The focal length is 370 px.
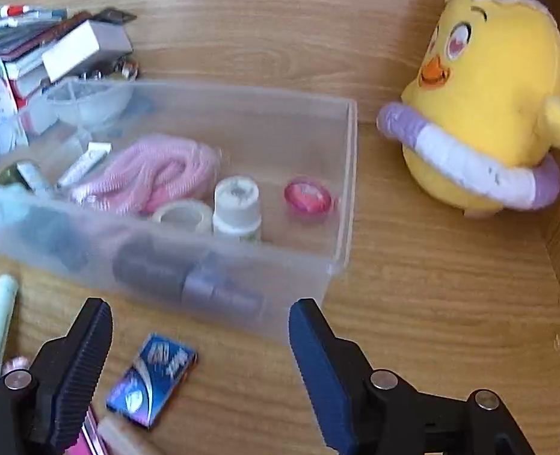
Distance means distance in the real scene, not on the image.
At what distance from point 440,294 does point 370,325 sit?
5.8cm

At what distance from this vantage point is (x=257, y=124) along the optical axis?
0.284m

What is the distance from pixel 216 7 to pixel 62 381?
1.217ft

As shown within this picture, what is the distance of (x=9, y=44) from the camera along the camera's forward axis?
0.272m

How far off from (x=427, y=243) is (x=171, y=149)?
8.22 inches

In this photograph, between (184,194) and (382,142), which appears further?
(382,142)

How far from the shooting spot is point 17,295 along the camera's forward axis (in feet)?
0.662

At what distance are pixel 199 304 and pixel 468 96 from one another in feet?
0.699

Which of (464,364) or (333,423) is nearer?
(333,423)

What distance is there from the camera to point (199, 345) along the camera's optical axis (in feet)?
0.636

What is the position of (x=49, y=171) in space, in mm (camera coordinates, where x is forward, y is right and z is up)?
(282, -202, 50)

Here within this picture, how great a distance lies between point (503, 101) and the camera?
7.88 inches

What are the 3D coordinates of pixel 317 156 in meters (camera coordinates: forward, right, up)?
(0.292, 0.031, 0.056)

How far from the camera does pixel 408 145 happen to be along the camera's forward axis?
24.2 cm

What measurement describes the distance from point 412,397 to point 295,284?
0.089m

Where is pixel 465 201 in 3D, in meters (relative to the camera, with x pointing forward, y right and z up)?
(0.250, 0.139, 0.017)

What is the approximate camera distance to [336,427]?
75 millimetres

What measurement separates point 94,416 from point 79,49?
0.329 m

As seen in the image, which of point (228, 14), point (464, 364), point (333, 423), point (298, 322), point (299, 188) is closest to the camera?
point (333, 423)

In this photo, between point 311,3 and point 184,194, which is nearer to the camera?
point 184,194

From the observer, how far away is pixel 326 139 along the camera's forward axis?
280 millimetres

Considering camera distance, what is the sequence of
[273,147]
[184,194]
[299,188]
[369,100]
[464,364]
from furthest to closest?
[369,100] → [273,147] → [299,188] → [184,194] → [464,364]

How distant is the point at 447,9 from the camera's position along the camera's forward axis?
236 millimetres
